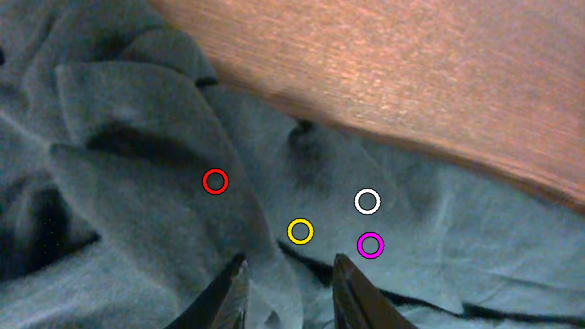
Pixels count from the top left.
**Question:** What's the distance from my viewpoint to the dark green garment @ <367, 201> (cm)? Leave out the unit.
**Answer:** 16.8

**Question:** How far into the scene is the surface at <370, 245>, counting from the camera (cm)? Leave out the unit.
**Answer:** 17.3

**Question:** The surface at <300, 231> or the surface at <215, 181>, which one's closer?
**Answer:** surface at <215, 181>

